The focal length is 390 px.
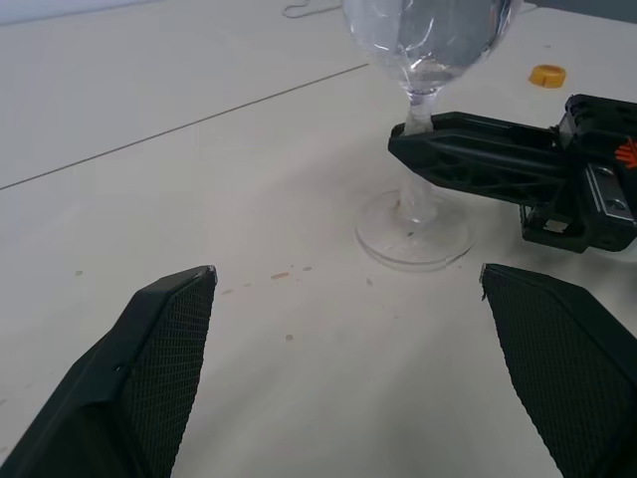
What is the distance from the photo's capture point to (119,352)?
0.210ft

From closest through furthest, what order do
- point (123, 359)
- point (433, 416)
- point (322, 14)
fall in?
point (123, 359) < point (433, 416) < point (322, 14)

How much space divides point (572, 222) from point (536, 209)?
0.050 feet

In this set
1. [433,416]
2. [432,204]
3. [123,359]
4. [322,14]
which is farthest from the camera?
[322,14]

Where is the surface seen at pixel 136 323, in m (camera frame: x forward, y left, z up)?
(0.070, 0.032, -0.015)

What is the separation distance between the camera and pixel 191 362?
8.3 centimetres

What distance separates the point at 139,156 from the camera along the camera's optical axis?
265 mm

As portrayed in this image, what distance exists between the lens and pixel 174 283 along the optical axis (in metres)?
0.083

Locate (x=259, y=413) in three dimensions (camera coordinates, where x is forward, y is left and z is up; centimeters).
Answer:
(14.3, 2.2, -6.3)

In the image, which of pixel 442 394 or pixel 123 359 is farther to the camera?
pixel 442 394

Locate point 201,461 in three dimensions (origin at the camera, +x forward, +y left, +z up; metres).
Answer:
(0.128, 0.039, -0.073)

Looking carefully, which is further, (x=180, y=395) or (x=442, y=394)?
(x=442, y=394)

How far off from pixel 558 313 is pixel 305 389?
0.338 ft

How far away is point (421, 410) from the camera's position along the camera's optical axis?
145 millimetres

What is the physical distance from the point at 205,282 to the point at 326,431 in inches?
3.18

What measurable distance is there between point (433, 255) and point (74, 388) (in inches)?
7.02

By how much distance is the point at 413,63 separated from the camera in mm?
149

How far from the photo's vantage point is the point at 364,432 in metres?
0.140

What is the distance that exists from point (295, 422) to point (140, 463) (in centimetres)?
8.8

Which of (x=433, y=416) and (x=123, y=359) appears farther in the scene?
(x=433, y=416)

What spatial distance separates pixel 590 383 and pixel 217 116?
30.0 centimetres

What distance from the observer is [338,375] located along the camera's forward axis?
15.7 cm

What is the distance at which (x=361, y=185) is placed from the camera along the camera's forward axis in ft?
0.824
